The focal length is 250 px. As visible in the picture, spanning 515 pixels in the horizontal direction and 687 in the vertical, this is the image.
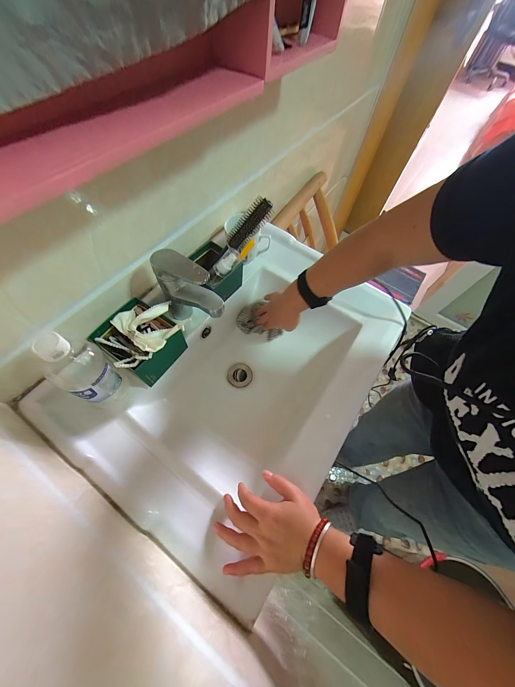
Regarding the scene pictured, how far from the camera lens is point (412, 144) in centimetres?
139.0

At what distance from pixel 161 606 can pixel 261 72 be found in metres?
0.596

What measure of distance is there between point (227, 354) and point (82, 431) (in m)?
0.321

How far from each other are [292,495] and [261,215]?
43.7cm

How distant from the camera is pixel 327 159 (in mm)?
1142

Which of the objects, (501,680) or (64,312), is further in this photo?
(64,312)

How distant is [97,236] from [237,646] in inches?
20.49

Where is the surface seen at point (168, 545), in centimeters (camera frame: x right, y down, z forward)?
(-11.8, 26.6, 32.6)

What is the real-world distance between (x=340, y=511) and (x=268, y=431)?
2.482ft

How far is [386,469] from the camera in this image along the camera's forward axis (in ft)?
3.743

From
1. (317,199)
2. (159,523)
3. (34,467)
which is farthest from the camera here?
(317,199)

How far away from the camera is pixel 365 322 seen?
0.536m

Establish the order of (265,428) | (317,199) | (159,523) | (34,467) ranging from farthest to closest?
(317,199)
(265,428)
(159,523)
(34,467)

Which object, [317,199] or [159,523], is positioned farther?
[317,199]

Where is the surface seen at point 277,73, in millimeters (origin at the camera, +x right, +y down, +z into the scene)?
(26, -353, 324)

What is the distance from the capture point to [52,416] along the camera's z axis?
0.378 metres

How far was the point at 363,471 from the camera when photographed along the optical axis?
1.176 metres

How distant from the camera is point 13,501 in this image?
213 mm

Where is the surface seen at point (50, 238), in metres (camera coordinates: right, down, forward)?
(-0.256, -0.130, 0.306)

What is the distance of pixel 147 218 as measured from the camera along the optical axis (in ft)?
1.334

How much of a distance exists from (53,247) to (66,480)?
294mm

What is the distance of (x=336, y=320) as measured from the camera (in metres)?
0.563
